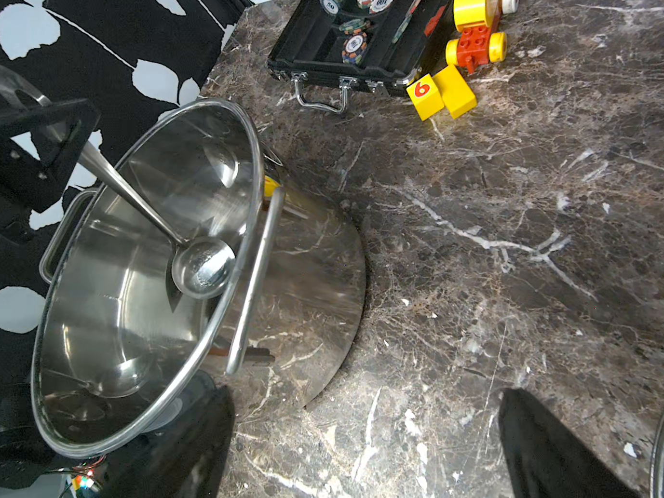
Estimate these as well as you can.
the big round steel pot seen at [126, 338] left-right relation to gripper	Left
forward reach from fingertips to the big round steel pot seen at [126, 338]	17cm
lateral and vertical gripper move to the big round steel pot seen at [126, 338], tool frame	23cm left; 15cm down
